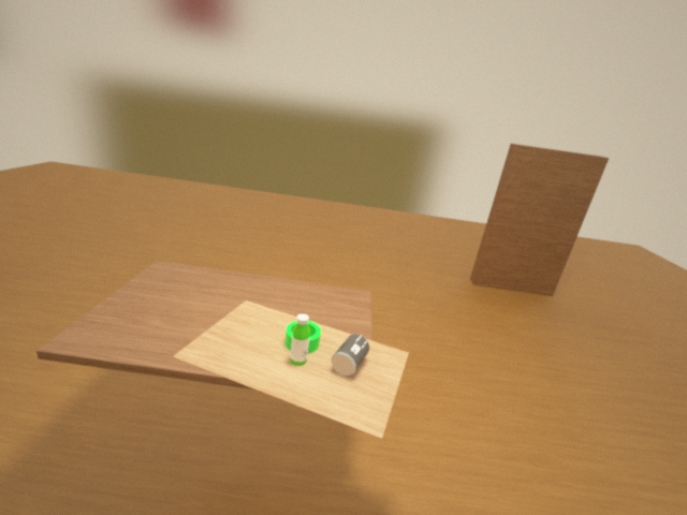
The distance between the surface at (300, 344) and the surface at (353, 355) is 147 mm.
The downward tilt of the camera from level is 23 degrees.
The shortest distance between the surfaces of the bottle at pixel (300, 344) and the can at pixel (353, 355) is 70 mm.
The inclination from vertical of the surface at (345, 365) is 0 degrees.
